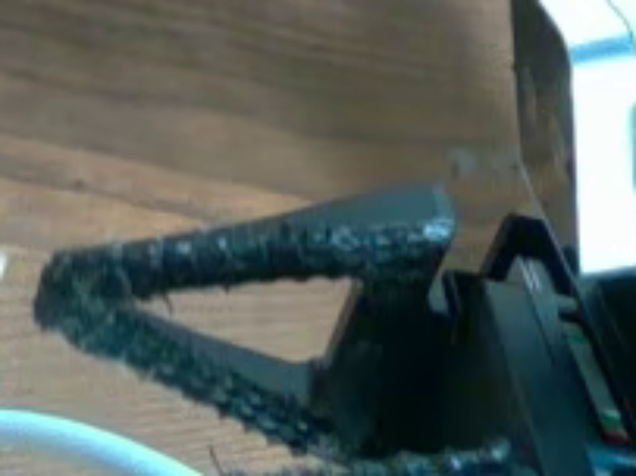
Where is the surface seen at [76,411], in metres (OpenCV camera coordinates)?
(-0.077, 0.056, 0.339)

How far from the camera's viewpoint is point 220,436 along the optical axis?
374 millimetres

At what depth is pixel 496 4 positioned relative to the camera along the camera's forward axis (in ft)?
1.61

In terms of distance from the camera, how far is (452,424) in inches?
7.83

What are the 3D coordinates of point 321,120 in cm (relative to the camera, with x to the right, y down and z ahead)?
(0.3, -4.7, 41.5)

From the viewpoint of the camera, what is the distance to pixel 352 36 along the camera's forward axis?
0.43 m

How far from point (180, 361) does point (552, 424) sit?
0.260ft

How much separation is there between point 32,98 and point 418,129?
0.18 metres

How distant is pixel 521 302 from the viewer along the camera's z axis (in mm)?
187

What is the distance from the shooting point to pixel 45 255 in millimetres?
336

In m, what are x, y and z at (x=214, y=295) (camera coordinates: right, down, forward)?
(-0.036, 0.021, 0.375)

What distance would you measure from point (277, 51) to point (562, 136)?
262mm

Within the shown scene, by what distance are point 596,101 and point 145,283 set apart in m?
0.09

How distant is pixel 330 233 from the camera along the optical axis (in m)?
0.20

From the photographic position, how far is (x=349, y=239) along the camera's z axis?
194 millimetres

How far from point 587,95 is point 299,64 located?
27.6 cm

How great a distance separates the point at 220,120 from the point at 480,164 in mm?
149

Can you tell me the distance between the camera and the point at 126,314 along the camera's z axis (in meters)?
0.20
